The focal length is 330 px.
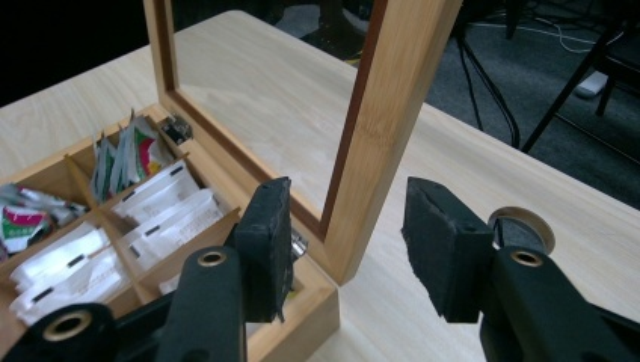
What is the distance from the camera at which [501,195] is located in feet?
0.960

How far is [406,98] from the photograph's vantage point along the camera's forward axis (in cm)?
10.9

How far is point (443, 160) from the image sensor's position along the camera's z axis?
1.060ft

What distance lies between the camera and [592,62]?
2.771ft

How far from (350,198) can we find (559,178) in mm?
259

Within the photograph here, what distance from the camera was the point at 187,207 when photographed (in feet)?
0.738

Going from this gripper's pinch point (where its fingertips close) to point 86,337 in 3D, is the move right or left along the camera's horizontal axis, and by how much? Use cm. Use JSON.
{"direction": "left", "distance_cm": 4.6}

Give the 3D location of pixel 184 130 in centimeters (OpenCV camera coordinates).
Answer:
(-10.8, -4.0, 26.2)

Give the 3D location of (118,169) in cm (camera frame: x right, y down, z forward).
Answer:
(-14.4, -0.8, 23.4)

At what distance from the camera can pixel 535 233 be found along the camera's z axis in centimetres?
27.3

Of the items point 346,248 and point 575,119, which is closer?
point 346,248

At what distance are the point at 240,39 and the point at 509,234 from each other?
0.835ft

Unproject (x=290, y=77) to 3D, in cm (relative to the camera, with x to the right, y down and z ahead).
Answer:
(-1.4, -5.1, 16.3)

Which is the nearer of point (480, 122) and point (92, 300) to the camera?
point (92, 300)

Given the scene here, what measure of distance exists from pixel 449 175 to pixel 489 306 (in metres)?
0.261

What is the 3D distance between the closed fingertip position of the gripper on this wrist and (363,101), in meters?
0.038

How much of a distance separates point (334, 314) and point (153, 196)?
14.9 cm

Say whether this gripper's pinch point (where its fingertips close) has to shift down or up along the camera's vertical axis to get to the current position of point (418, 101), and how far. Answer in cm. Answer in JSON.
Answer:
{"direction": "up", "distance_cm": 3.4}

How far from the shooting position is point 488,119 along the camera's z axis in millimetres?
1261

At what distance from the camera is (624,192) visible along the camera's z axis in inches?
40.12

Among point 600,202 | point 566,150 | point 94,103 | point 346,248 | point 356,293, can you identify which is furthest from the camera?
point 566,150

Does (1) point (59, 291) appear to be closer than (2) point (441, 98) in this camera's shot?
Yes

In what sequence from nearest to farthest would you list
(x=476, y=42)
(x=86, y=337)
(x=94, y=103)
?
(x=86, y=337) → (x=94, y=103) → (x=476, y=42)

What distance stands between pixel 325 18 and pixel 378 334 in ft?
0.658

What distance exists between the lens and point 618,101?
49.79 inches

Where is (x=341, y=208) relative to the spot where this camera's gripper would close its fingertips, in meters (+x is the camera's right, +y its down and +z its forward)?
(0.002, 0.007, 0.041)

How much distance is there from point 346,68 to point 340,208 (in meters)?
0.062
